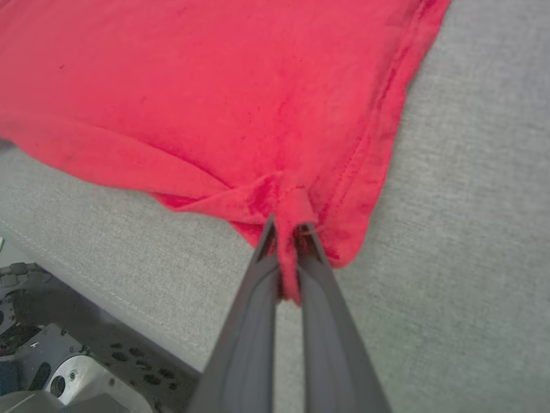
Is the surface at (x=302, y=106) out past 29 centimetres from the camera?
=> No
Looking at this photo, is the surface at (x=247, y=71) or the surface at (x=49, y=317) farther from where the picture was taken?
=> The surface at (x=49, y=317)
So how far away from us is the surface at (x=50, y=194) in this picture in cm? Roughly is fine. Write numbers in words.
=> Twenty centimetres
